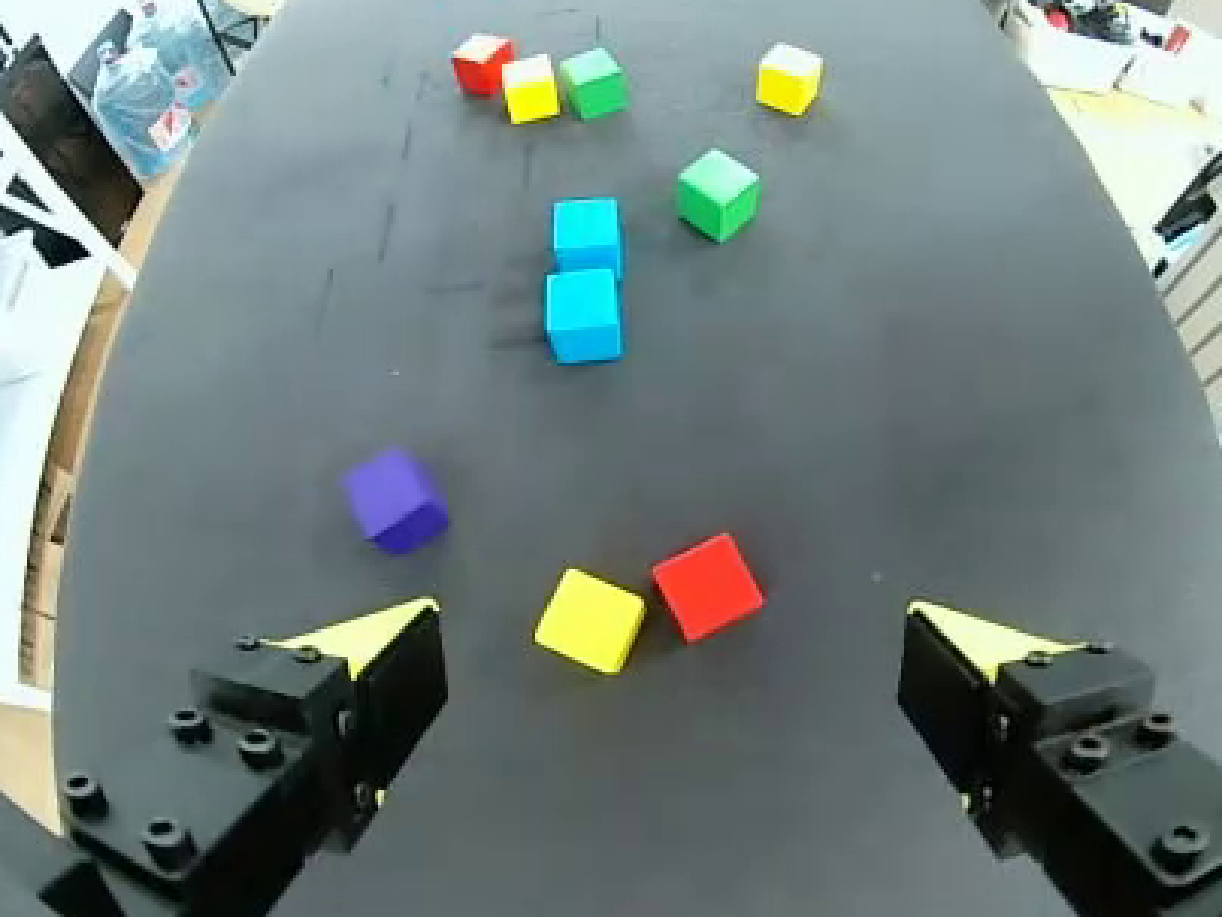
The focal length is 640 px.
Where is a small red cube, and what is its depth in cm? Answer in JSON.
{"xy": [712, 591], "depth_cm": 21.7}
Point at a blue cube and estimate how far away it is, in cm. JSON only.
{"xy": [585, 298], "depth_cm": 27.5}
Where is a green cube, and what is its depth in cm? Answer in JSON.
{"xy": [718, 192], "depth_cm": 30.1}
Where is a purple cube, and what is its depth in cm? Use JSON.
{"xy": [394, 503], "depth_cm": 23.3}
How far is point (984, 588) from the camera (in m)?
0.24
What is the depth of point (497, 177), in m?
0.35
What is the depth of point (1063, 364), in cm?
28.7
